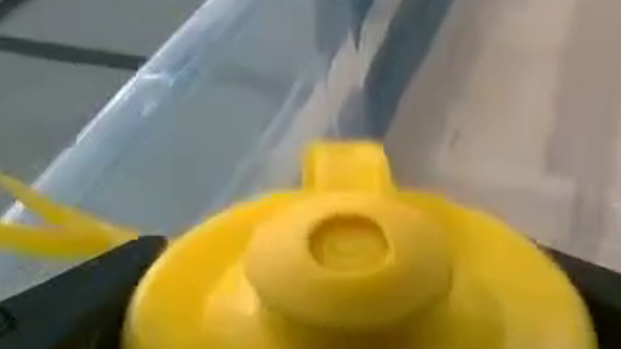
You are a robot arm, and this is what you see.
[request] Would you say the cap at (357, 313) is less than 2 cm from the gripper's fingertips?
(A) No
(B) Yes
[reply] A
